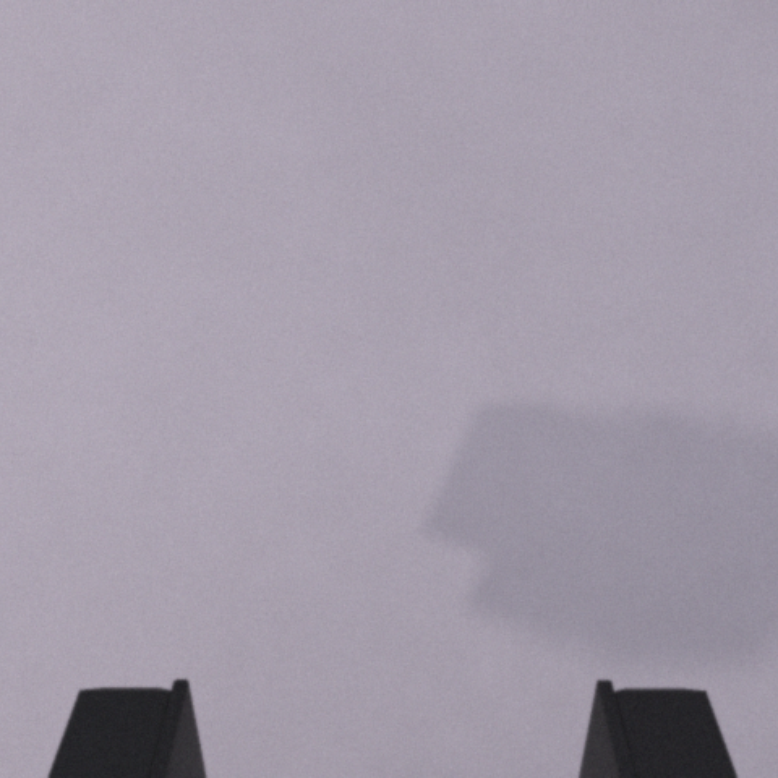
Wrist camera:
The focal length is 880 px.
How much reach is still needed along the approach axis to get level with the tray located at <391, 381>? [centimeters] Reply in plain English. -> The approach-axis offset between the TCP and the tray located at <391, 381> is 7.6 centimeters.
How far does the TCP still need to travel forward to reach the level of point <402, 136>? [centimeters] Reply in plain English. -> Counting only the direction the gripper points, point <402, 136> is ahead of the jaw tips by 10.8 centimeters.
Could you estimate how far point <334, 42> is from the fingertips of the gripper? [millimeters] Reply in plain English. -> The Euclidean distance from the gripper fingertips to point <334, 42> is 132 millimeters.
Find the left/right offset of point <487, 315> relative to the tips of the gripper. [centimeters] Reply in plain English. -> Relative to the jaws, the side-to-side position of point <487, 315> is 1.8 centimeters to the right.
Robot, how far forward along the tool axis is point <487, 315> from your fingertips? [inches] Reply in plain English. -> Depth-wise, along the approach, point <487, 315> lies in front of the fingers by 3.3 inches.
